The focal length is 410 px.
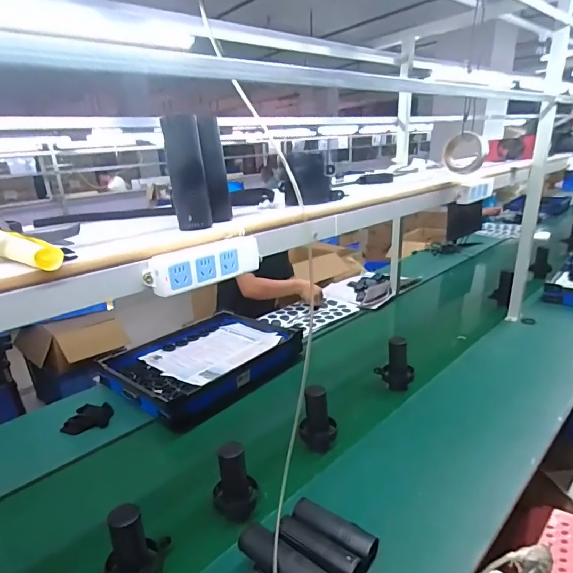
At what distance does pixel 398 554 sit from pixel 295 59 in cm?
196.0

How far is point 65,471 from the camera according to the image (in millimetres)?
1004

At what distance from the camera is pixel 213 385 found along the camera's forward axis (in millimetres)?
1226

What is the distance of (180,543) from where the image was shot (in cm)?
77.8

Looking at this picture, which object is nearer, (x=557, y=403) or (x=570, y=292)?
(x=557, y=403)

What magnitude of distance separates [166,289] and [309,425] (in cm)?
63.6

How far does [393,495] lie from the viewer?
34.93 inches

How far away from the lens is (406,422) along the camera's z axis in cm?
104.7

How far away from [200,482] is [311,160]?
2.607 feet

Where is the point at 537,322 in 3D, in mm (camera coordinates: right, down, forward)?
(1019, 155, 1725)

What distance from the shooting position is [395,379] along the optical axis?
1.271 m

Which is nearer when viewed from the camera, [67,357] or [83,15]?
[83,15]

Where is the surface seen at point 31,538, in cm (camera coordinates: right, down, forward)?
(-64.9, 64.2, 93.9)

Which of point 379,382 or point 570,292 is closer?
point 379,382

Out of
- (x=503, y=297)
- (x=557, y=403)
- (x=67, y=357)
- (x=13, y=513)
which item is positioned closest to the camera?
(x=13, y=513)

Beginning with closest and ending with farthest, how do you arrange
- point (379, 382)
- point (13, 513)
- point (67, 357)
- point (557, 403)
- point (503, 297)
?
point (13, 513) < point (557, 403) < point (379, 382) < point (503, 297) < point (67, 357)

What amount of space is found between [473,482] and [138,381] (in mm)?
1025

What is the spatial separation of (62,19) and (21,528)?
4.899 feet

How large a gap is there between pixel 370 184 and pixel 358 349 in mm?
925

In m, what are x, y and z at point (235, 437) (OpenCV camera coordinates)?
(-0.141, 0.416, 1.076)

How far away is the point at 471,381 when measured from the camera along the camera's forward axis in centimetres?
124.1

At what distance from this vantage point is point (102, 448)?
1.080 meters

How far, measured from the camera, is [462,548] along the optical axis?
0.809m
